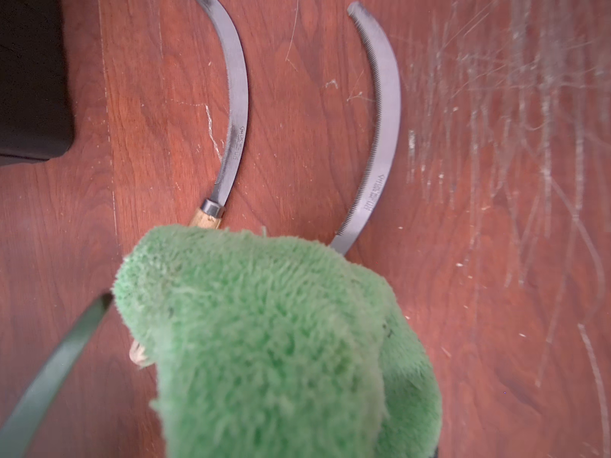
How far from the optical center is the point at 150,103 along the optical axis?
19.9cm

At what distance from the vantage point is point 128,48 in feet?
0.648

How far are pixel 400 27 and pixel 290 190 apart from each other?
0.411 ft

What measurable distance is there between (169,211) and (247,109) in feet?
0.330

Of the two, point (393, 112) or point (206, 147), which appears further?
point (206, 147)

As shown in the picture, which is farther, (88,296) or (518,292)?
(88,296)

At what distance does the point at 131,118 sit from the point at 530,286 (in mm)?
317

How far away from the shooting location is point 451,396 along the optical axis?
7.61 inches

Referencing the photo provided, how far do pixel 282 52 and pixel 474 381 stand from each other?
255mm

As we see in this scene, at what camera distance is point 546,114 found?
0.577 feet

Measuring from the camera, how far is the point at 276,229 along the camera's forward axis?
196 millimetres

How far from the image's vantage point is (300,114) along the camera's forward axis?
188 millimetres

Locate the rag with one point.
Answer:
(274,337)

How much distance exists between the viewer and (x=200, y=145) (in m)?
0.197

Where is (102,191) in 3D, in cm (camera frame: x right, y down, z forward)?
(-18.0, -3.2, 21.0)

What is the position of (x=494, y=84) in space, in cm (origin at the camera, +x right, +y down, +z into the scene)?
(12.0, -8.6, 17.7)

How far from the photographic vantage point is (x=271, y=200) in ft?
0.639
